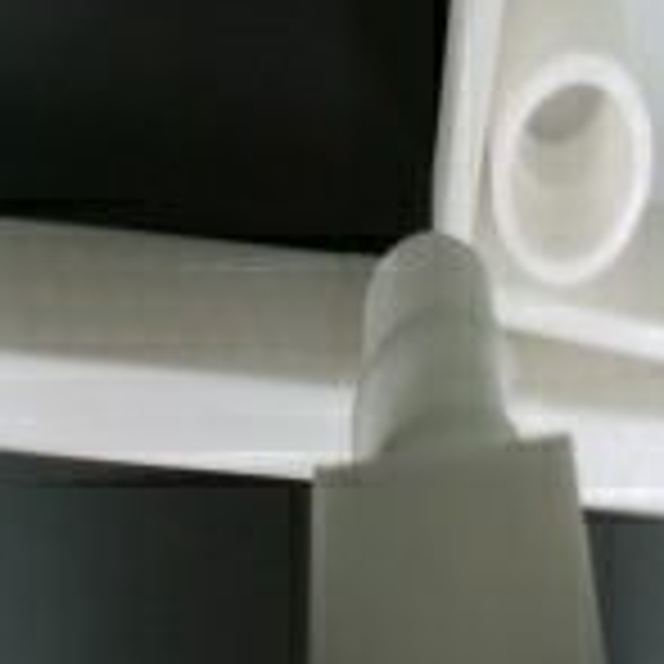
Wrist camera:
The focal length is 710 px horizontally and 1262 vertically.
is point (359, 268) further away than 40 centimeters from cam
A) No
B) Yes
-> A
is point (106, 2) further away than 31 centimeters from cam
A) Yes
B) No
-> B
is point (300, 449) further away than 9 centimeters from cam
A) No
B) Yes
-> B
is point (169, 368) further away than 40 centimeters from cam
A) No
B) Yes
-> A
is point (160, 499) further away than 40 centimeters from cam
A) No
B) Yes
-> A
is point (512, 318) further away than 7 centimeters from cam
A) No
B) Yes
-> B
